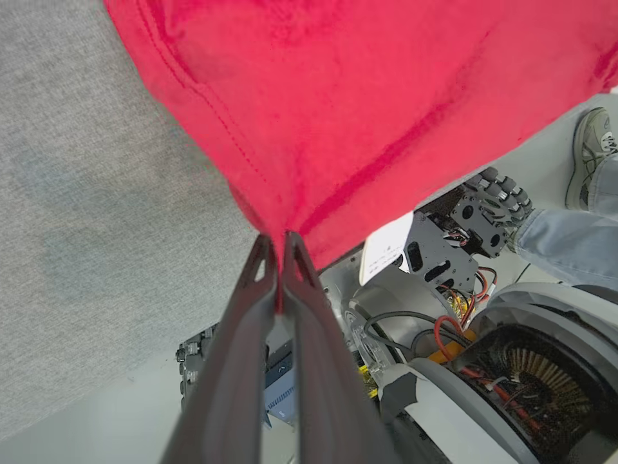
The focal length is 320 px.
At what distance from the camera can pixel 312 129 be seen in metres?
0.175

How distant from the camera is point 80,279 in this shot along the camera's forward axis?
0.517ft

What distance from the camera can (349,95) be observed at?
0.588 ft

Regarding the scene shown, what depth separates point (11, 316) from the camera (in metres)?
0.148

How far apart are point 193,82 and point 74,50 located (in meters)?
0.050

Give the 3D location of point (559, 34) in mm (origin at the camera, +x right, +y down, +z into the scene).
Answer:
(177, -140, 231)

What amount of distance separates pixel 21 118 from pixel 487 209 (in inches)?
25.67

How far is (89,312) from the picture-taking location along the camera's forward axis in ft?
0.552

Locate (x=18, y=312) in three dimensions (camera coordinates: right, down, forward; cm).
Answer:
(-15.5, 4.4, 14.9)

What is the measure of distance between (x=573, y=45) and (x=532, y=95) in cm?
4.8

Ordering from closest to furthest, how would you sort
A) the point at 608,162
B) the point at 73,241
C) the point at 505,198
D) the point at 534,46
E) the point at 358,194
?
the point at 73,241 < the point at 358,194 < the point at 534,46 < the point at 505,198 < the point at 608,162

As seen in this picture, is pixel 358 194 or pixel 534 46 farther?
pixel 534 46

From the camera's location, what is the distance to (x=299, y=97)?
16.7 centimetres

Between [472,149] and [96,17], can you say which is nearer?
[96,17]

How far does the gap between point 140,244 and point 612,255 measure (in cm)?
84.0

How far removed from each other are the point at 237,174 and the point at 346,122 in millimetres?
74

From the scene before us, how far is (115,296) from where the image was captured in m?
0.172

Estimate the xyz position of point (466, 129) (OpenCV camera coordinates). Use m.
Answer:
(0.104, -0.068, 0.220)

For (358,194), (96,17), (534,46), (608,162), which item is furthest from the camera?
(608,162)

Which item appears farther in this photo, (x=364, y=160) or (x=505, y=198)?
(x=505, y=198)

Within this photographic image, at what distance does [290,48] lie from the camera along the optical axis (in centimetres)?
15.7

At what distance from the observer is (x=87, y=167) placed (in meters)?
0.137
